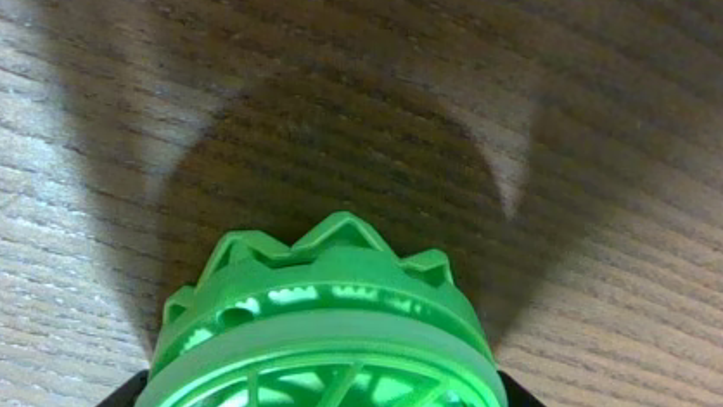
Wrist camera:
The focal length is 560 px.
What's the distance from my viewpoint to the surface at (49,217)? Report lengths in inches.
3.1 inches.
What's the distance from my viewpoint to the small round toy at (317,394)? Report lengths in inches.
2.9 inches.
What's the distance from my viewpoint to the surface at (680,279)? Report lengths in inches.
3.9 inches.
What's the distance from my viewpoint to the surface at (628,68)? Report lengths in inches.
3.0 inches.
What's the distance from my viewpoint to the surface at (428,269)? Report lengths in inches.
3.2 inches.
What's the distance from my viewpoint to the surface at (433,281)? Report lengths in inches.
3.3 inches.
